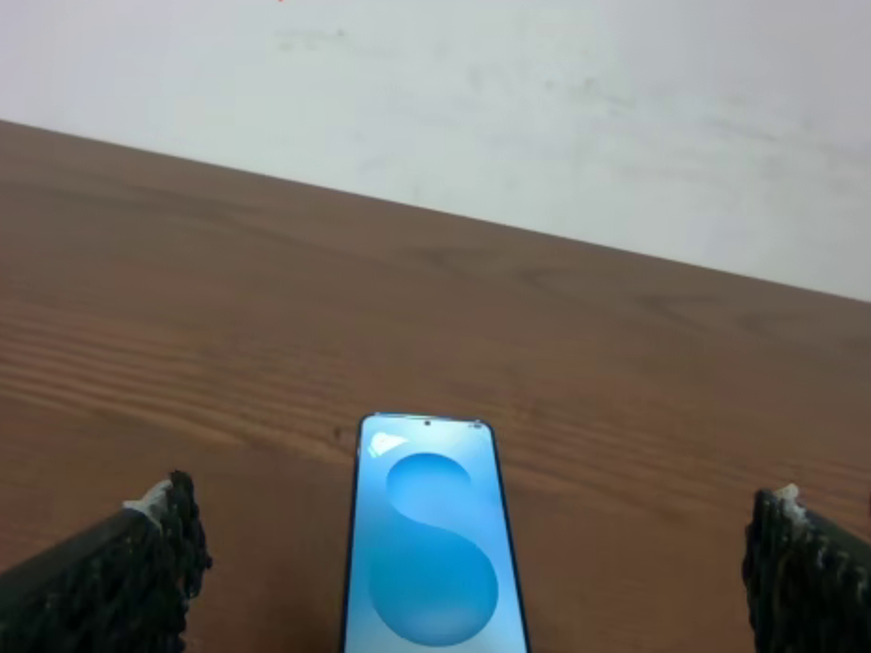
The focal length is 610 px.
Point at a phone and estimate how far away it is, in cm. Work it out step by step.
Position in the image: (431, 571)
Endpoints: (350, 533), (508, 533)
Size in pixels = 508 - 350 = 158 px
Physical size ~ 7.3 cm
Distance from the camera = focal length * physical size / size in pixels = 610 * 7.3 / 158 = 28.2 cm
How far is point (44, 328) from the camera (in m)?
0.36
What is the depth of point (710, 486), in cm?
35.9
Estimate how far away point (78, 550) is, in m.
0.07
